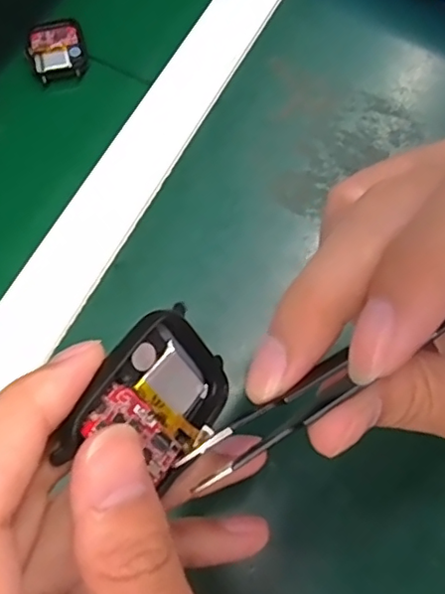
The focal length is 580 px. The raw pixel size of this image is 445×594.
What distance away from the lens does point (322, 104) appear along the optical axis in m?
0.362

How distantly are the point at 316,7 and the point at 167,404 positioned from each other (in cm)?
33.8

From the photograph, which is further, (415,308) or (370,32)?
(370,32)

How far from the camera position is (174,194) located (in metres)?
0.340

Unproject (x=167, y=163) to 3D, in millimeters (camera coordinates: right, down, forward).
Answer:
(-33, -80, 342)

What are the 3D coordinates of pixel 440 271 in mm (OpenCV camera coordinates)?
(45, -5, 119)

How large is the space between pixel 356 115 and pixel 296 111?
0.038 meters

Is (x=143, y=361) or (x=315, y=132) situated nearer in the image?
(x=143, y=361)

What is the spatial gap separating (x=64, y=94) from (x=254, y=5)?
0.152 m

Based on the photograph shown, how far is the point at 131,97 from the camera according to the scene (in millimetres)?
368

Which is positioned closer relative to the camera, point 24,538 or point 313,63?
point 24,538

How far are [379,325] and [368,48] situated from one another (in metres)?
0.319

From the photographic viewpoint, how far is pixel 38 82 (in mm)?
364

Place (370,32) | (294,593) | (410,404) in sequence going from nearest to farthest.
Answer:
(410,404) → (294,593) → (370,32)

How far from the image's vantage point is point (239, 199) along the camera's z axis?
1.129 ft

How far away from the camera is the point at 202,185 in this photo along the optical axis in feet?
1.126

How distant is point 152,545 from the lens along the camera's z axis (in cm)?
13.2

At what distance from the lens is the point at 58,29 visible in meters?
0.371

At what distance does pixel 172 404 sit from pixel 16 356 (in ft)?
0.593

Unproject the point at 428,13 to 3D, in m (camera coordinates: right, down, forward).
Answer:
(0.144, -0.199, 0.395)

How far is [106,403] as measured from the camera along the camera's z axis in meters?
0.143

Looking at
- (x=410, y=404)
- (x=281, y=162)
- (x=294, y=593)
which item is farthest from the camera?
(x=281, y=162)

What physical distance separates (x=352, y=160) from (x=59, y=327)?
0.199 metres
